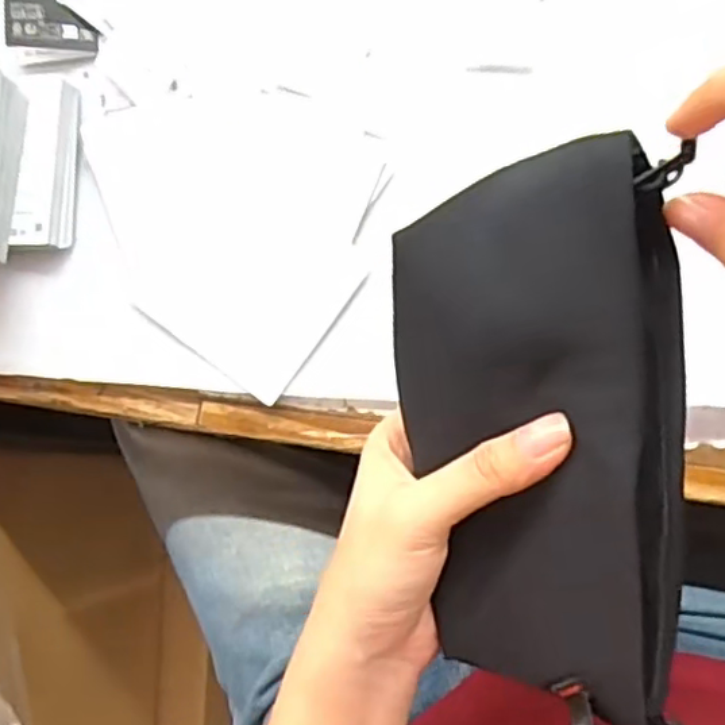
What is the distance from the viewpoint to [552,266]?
0.781 ft

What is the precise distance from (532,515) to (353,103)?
25.3 cm

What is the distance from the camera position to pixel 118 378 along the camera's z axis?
1.386 ft

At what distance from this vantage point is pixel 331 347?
1.310 ft

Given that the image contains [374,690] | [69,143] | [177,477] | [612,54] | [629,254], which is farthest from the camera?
[177,477]

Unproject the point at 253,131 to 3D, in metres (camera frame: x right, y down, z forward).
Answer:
(-0.058, -0.121, 0.424)

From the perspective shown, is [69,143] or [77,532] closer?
[69,143]

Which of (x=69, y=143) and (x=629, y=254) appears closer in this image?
(x=629, y=254)

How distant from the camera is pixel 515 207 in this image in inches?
9.54

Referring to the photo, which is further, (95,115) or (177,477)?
(177,477)

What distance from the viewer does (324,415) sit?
1.316 ft

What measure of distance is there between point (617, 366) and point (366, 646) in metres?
0.130

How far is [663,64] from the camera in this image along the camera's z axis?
15.35 inches

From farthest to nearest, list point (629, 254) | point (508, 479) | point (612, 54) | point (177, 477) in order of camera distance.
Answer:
point (177, 477) → point (612, 54) → point (508, 479) → point (629, 254)

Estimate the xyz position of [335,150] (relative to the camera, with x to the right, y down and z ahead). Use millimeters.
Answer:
(-14, -108, 413)

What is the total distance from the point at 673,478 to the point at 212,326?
25.2cm

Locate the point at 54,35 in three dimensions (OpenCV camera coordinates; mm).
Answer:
(-168, -178, 445)

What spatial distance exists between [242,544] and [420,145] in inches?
9.64

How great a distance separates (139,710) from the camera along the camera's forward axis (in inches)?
30.04

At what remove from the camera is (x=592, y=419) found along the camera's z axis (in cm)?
24.0

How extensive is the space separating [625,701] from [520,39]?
31.8cm

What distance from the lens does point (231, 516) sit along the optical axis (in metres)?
0.463

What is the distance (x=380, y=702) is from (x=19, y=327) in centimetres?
29.2
